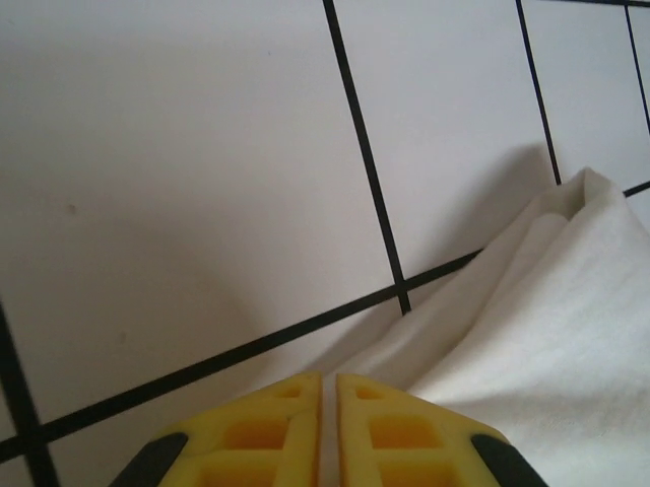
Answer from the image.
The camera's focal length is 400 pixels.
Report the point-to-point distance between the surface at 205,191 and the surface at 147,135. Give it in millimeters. 18 mm or so.
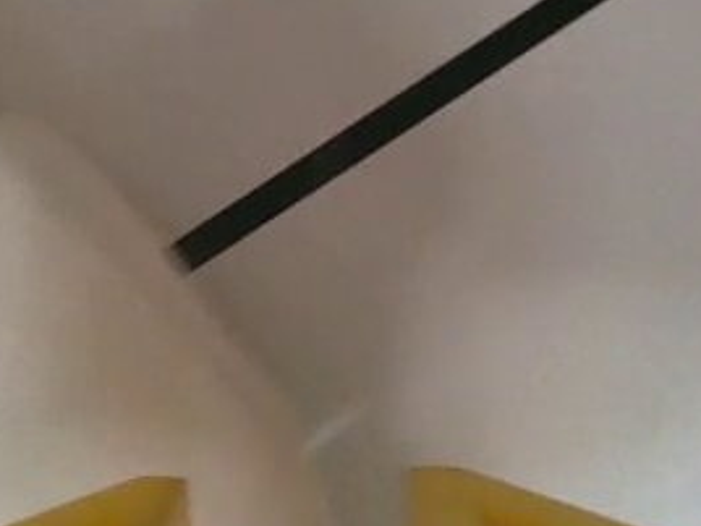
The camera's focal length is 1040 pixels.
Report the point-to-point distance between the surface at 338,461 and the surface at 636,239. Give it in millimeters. 42 mm or so.
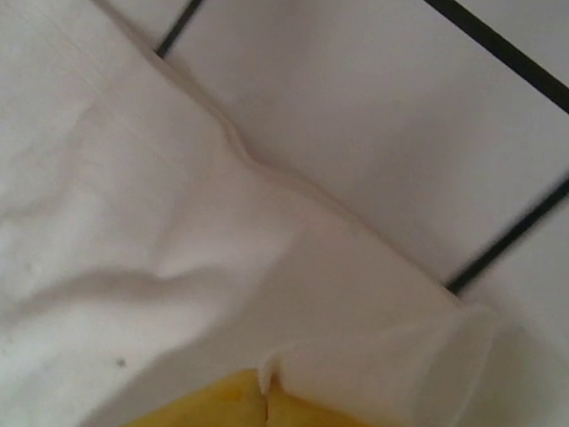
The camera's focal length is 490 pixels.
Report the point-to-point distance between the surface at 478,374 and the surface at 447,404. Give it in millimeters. 15 mm or so.
